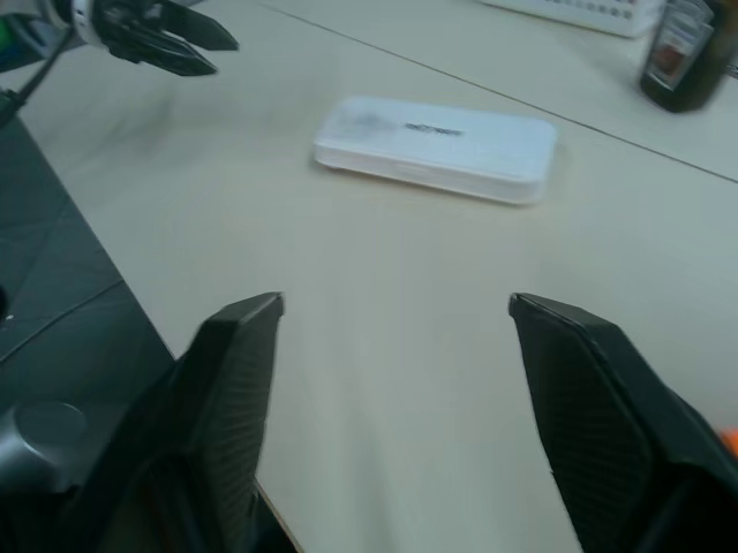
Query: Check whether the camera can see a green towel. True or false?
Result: false
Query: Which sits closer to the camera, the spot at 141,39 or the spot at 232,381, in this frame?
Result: The spot at 232,381 is closer.
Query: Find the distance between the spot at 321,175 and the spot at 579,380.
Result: Straight line: 33 cm.
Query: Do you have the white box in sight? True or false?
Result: true
